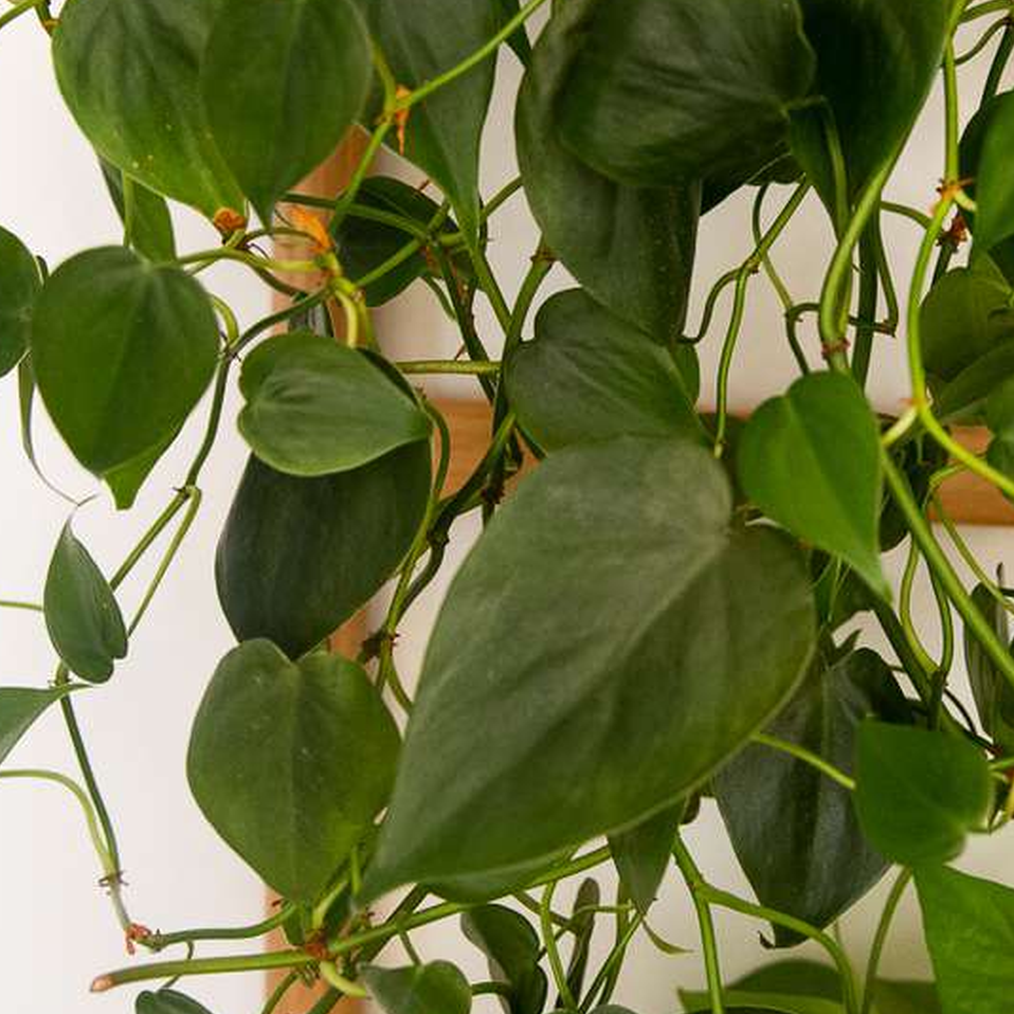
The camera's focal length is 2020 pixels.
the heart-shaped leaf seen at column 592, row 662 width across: 0.078 m
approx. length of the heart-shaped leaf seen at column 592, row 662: 0.124 m
